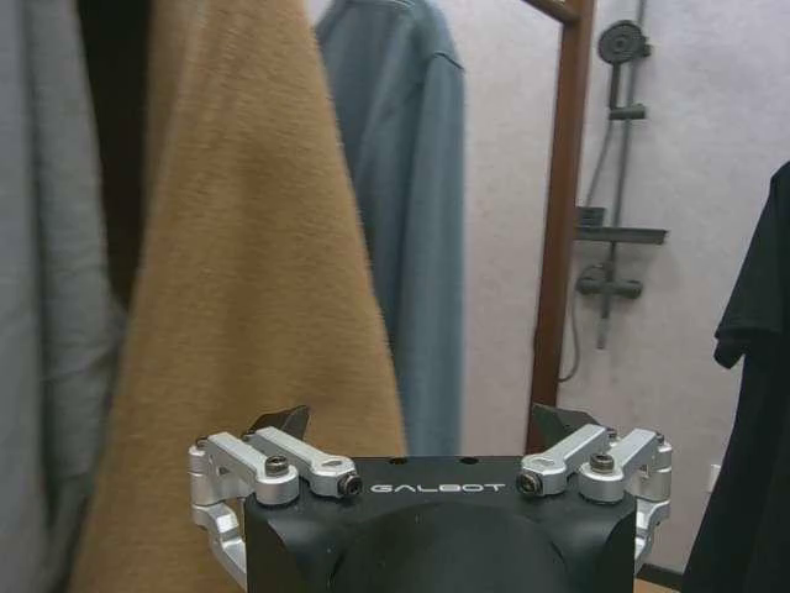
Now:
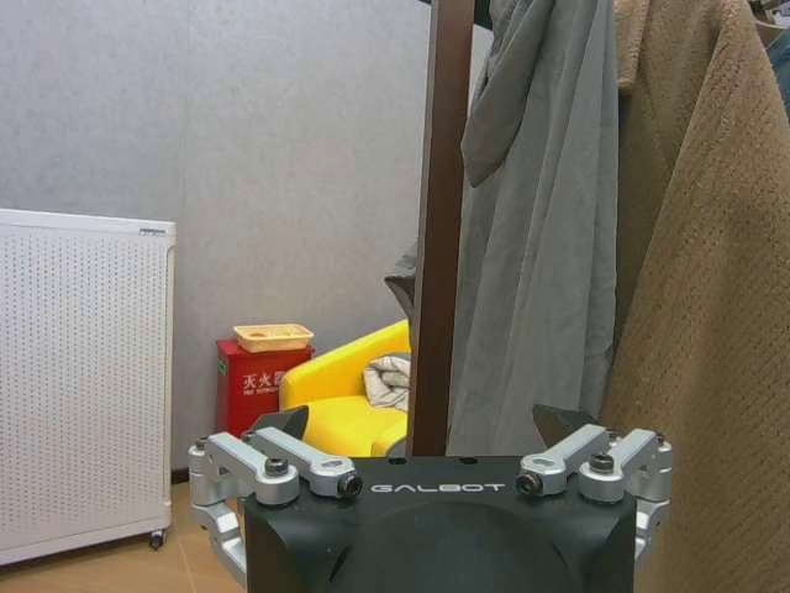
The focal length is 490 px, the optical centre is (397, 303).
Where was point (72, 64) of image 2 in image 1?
out of view
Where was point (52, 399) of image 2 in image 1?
out of view
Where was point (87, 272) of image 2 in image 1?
out of view
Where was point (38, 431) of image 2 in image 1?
out of view
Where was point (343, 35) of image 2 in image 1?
out of view
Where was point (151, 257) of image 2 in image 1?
out of view
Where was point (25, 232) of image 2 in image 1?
out of view
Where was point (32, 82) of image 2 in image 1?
out of view
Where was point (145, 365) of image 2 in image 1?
out of view
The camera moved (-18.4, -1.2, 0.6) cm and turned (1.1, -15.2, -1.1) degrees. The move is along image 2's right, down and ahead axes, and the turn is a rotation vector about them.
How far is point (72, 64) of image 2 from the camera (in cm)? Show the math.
Match in image 1: out of view, so can't triangulate
Estimated depth ≈ 145.1 cm
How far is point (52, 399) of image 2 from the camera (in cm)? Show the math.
Match in image 1: out of view, so can't triangulate
Estimated depth ≈ 124.9 cm
